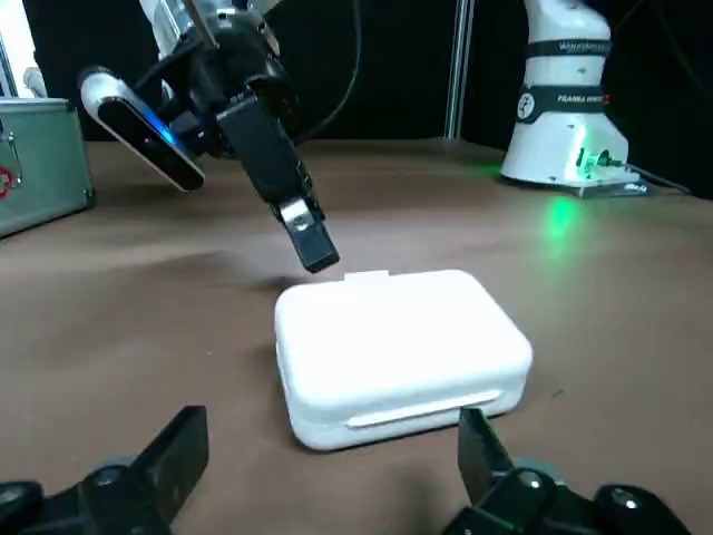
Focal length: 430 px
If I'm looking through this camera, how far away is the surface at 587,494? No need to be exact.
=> About 16 centimetres.
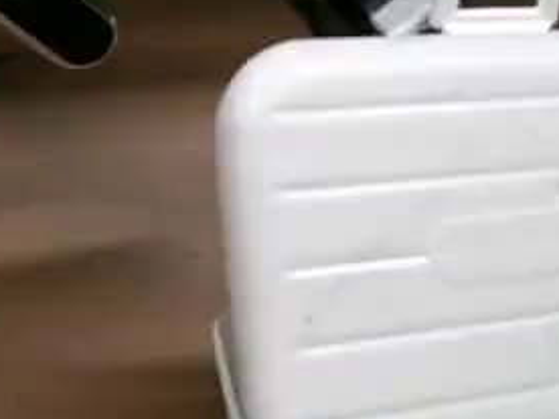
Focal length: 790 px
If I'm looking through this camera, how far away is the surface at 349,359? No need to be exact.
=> About 12 centimetres.
